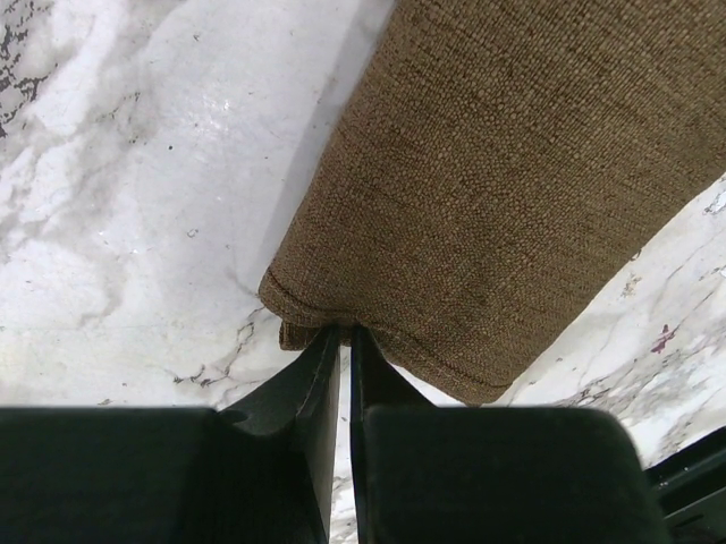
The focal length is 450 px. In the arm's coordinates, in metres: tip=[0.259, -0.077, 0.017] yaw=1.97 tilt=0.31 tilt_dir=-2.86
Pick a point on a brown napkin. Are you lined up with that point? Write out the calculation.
Brown napkin: at (517, 141)
Going straight down, the gripper lands at: (346, 333)
Offset right in the picture ≈ 0.045 m
Offset up in the picture ≈ 0.065 m
Picture right, in the arm's axes = (cos(yaw), sin(yaw)) = (cos(1.97), sin(1.97)) = (-0.389, 0.921)
Picture up, in the arm's axes = (-sin(yaw), cos(yaw)) = (-0.921, -0.389)
Move = offset right * picture right + offset up * picture up = 0.045 * (-0.389, 0.921) + 0.065 * (-0.921, -0.389) = (-0.077, 0.016) m
New position = tip + move = (0.259, -0.077) + (-0.077, 0.016) = (0.182, -0.061) m
Length of the move = sqrt((-0.077)^2 + 0.016^2) = 0.079 m
Lined up (within 0.02 m)? 0.079 >= 0.02, so no
